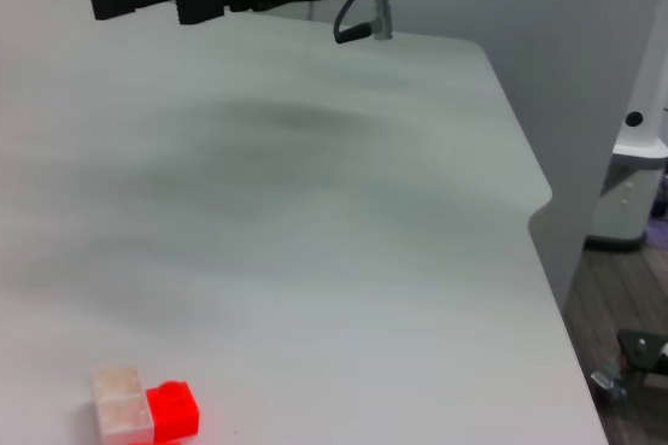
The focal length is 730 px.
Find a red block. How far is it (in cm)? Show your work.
Pixel: (174, 408)
Edge pixels: (152, 414), (197, 406)
Span in pixels = √((197 - 152)² + (414 - 406)²) = 46 px
Physical span ≈ 1.5 cm
Depth = focal length × physical span / span in pixels = 730 × 1.5 / 46 = 23.8 cm
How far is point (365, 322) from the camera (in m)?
0.313
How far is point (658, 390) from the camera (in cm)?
125.9
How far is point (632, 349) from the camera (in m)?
1.231
